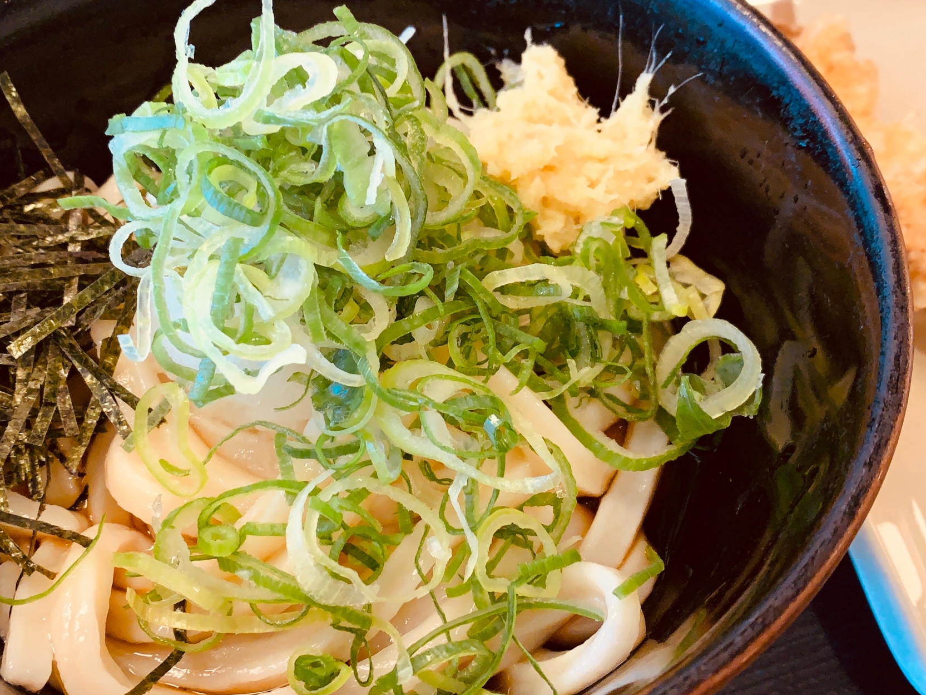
point-to-point distance the spot at (35, 171)–the grated ginger at pixel (570, 147) (centimetres) = 8.4
direct distance the spot at (385, 75)–the spot at (275, 634) (centimetres) = 7.6
relative depth the spot at (35, 171) wrt the spot at (790, 156) (centimetres) = 2.6
the grated ginger camera range (centimetres) = 17.0
the spot at (275, 634) range from camera (centimetres) = 14.9
depth to the spot at (385, 75) (centimetres) = 16.1
